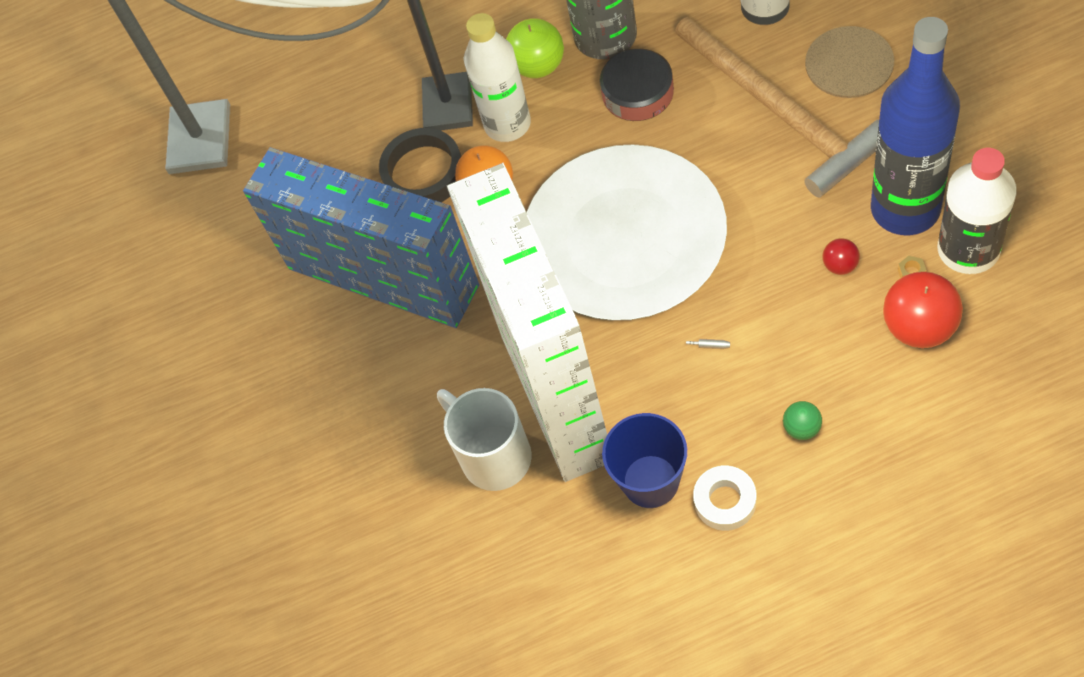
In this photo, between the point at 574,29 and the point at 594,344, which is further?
the point at 574,29

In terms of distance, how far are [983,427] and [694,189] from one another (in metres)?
0.410

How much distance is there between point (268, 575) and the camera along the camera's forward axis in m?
1.508

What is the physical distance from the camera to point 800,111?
64.89 inches

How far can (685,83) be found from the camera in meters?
1.720

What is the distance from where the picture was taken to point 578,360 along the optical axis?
1297mm

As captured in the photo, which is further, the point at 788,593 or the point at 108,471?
the point at 108,471

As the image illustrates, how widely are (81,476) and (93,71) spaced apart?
56.5 centimetres

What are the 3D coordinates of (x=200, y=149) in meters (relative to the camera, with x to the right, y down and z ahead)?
(-0.413, -0.229, 1.760)

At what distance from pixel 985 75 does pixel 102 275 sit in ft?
3.443

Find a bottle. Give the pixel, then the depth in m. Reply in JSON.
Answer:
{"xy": [495, 80], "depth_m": 1.617}

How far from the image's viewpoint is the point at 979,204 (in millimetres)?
1446

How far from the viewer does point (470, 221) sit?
1.309 m

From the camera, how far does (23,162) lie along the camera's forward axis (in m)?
1.809

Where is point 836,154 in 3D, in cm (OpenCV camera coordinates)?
(32.7, -20.4, 161.7)

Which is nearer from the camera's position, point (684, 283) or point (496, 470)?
point (496, 470)

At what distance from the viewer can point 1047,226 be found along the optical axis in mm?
1565

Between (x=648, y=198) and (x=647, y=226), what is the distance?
3.7 centimetres
